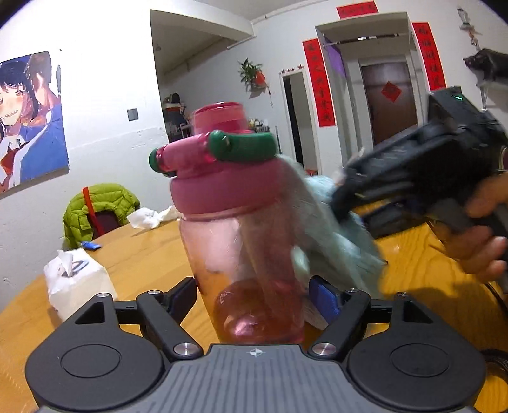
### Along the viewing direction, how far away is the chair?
Looks like 143.3 cm.

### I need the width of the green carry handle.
My estimate is 1.3 cm.

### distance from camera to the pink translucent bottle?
11.6 cm.

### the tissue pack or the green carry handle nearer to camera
Pretty sure it's the green carry handle.

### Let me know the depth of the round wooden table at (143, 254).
About 52.7 cm from the camera.

